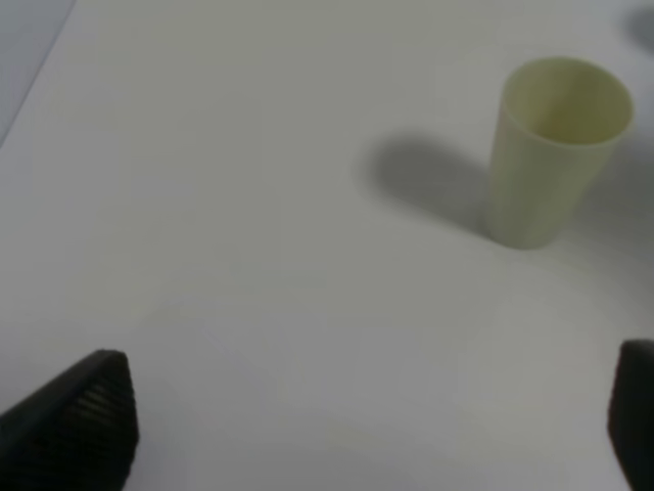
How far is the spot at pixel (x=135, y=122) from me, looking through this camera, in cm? Close to 44.8 cm.
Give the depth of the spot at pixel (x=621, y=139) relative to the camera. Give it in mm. 301 mm.
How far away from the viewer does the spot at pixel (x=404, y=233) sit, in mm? Its depth is about 395 mm.
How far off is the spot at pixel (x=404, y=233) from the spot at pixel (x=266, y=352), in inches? It's about 4.6 in.
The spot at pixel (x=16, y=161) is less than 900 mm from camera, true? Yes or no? yes
